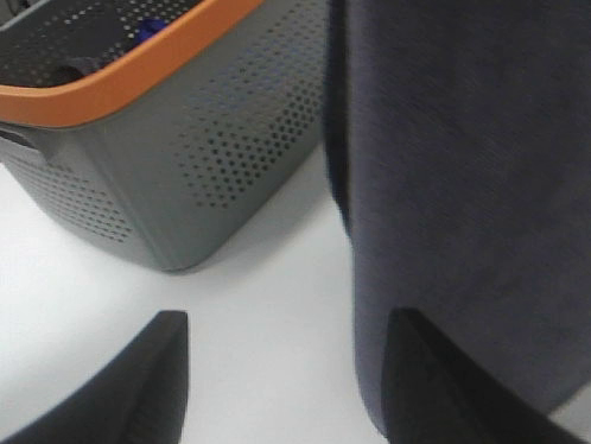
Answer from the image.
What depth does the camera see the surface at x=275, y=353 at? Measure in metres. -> 0.42
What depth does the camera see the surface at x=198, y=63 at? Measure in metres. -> 0.39
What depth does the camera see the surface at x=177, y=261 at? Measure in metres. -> 0.48
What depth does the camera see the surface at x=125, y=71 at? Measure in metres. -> 0.35
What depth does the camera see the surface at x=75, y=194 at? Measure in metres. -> 0.45
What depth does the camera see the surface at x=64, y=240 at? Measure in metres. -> 0.55
